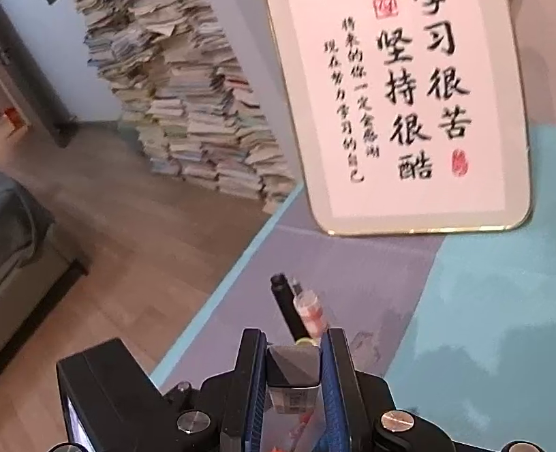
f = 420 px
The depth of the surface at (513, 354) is 23.4 cm.
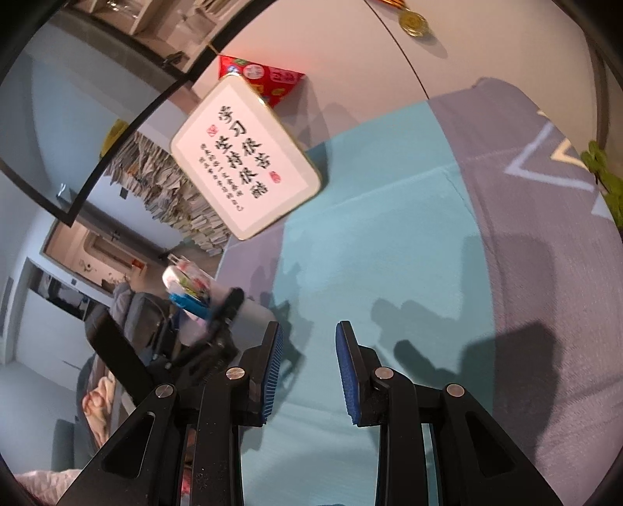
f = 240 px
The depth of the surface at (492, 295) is 14.1 cm.
